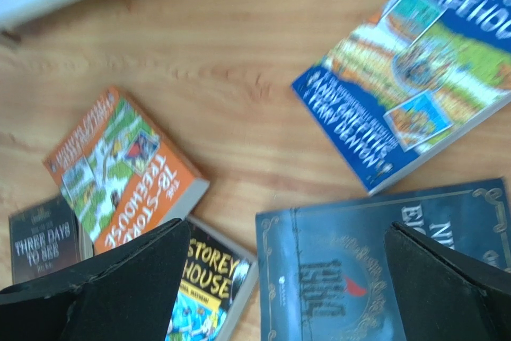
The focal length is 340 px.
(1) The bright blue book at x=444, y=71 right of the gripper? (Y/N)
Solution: Y
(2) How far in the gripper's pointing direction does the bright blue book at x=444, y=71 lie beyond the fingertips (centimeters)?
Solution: 16.1 centimeters
